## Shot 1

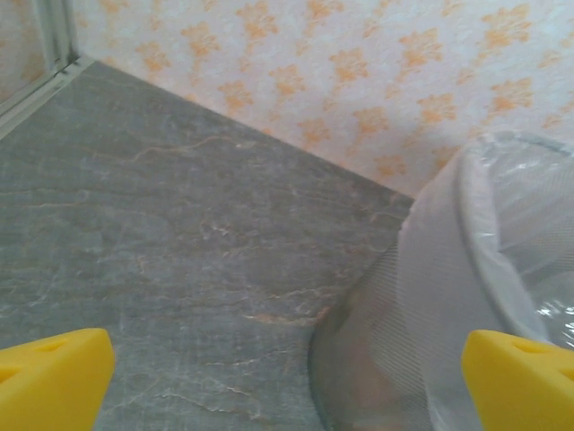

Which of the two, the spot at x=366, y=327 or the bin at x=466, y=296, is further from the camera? the spot at x=366, y=327
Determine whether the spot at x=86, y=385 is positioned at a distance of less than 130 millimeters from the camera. yep
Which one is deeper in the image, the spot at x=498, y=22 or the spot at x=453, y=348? the spot at x=498, y=22
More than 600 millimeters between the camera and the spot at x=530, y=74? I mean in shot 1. nope
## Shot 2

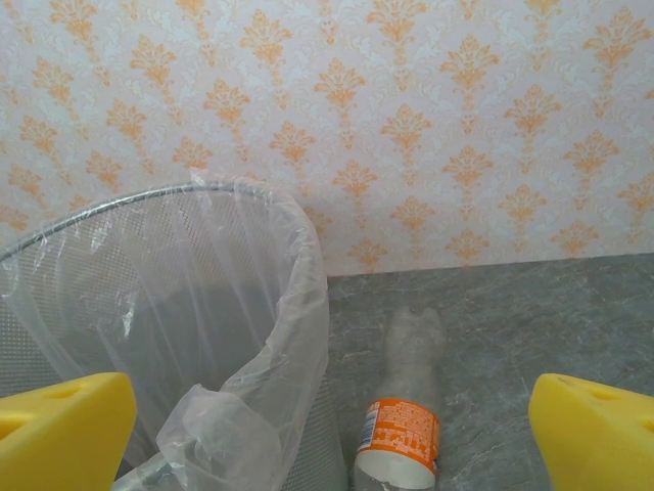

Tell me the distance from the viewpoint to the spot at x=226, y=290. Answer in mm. 367 millimeters
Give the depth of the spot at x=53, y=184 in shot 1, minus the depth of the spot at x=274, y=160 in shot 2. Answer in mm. -109 millimeters
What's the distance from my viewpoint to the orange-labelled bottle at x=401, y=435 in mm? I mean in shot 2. 341 millimeters
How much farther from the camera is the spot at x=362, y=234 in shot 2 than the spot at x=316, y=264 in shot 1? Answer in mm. 98 millimeters
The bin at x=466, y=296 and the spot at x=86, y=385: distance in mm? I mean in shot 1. 170 millimeters
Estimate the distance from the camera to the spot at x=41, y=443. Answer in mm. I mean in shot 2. 66 millimeters
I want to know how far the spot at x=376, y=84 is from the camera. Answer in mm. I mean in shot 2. 455 millimeters
